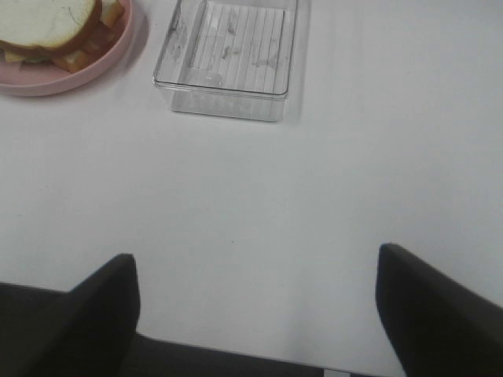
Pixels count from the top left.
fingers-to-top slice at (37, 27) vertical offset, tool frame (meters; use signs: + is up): 0.067
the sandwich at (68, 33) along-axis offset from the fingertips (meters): 0.338
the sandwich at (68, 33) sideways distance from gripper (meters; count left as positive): 0.182
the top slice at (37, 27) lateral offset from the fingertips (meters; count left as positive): 0.213
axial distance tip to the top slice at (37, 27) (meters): 0.338
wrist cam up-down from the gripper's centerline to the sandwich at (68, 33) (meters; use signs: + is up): 0.062
